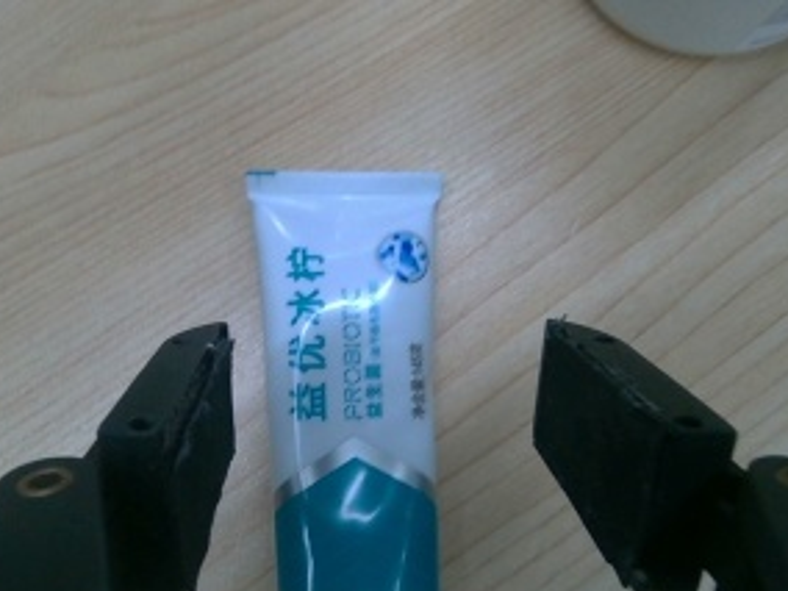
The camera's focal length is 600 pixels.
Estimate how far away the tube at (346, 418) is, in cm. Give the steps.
True size ≈ 3.5 cm
Opposite edges: (270, 418), (431, 418)
Apparent size = 431 - 270 = 161 px
Distance = focal length * true size / apparent size = 600 * 3.5 / 161 = 13.0 cm
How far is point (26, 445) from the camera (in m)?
0.149
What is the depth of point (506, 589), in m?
0.138
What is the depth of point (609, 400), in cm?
8.2
